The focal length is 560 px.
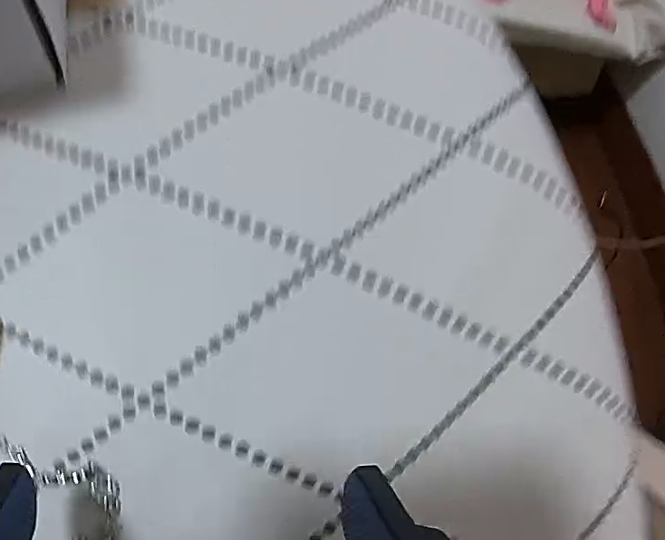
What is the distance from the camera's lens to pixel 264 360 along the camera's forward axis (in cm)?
14.3

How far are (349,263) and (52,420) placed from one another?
91 mm

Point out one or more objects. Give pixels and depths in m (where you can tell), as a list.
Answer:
- thin silver necklace [66, 521]
- tablecloth [284, 276]: 0.152 m

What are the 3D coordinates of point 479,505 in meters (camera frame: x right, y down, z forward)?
(0.043, 0.061, 0.140)

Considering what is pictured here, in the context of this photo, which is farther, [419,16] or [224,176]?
[419,16]

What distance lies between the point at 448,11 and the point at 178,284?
147 mm

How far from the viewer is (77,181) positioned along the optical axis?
15.1 centimetres

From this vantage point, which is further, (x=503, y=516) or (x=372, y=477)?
(x=503, y=516)

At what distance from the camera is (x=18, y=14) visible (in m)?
0.127

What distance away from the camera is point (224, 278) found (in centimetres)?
14.9

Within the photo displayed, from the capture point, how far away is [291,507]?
0.432 ft

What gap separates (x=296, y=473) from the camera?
0.135 metres

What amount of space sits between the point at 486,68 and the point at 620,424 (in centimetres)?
12.7

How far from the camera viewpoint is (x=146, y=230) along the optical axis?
0.150 m

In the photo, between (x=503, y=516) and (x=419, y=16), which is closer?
(x=503, y=516)

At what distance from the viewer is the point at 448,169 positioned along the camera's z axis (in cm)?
17.2

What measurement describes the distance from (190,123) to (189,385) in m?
0.080

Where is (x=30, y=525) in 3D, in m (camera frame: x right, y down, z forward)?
(-0.058, 0.050, 0.090)
